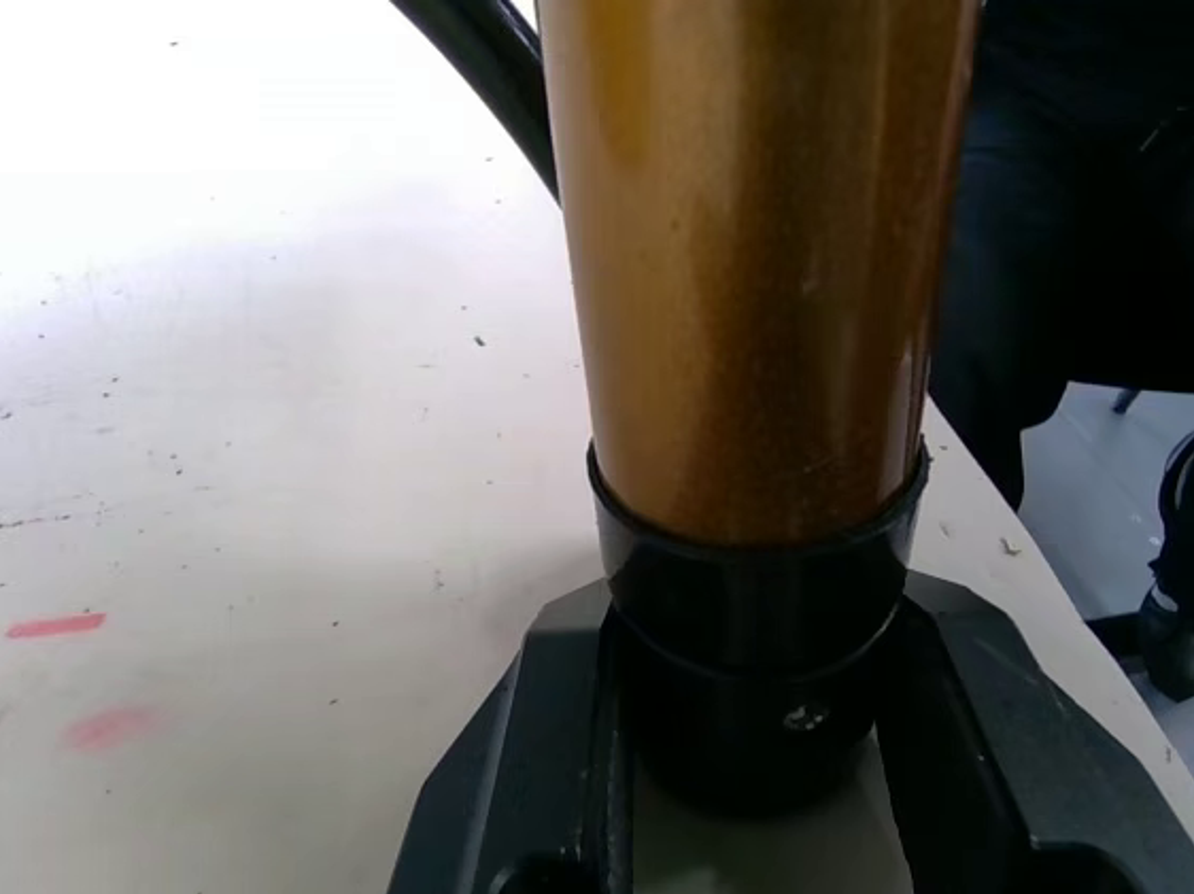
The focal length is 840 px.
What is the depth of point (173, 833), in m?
0.09
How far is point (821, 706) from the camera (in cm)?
7.6
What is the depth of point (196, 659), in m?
0.10
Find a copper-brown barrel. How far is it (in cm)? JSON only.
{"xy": [768, 391], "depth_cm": 5.8}
